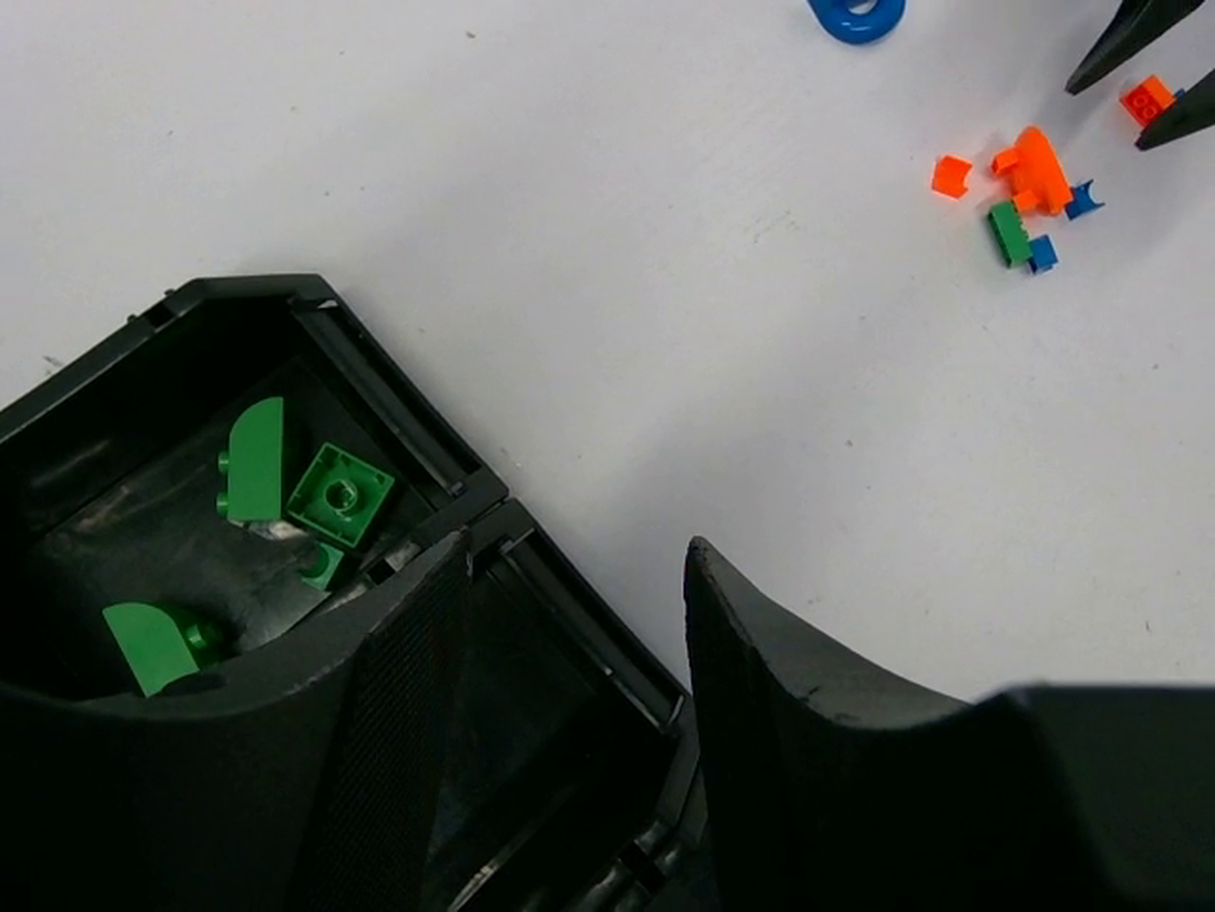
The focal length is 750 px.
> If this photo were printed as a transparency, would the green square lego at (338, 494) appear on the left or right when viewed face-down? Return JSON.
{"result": "right"}
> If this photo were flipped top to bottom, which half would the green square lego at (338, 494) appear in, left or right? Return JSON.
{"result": "left"}
